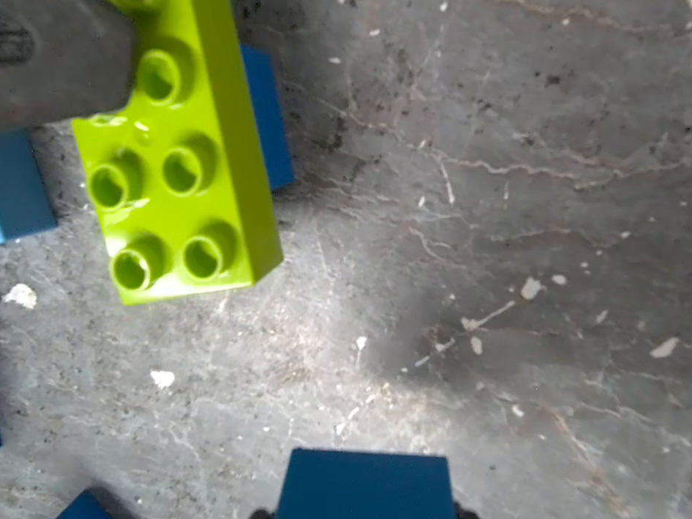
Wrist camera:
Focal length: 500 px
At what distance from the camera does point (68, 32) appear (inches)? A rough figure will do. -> 3 in
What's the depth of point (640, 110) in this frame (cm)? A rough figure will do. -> 11 cm
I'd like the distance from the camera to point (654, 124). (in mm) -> 113 mm
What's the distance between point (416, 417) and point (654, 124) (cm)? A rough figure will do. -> 10 cm
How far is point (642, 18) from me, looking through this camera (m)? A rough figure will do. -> 0.11 m
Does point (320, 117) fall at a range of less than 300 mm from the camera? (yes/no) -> yes
